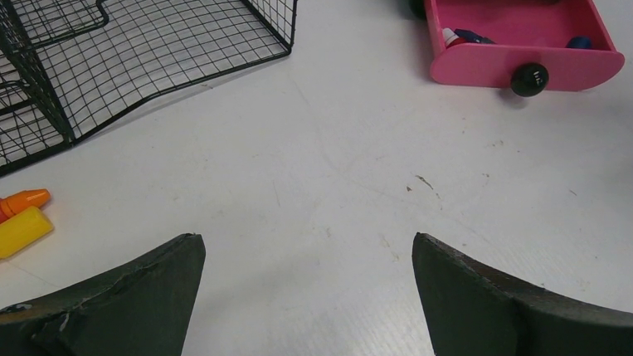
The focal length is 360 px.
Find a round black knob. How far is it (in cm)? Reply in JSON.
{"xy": [531, 75], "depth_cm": 32.1}
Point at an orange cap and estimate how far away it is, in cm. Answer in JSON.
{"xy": [27, 198], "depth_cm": 25.5}
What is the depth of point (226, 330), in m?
0.23
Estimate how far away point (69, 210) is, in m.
0.27
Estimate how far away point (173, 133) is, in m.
0.31
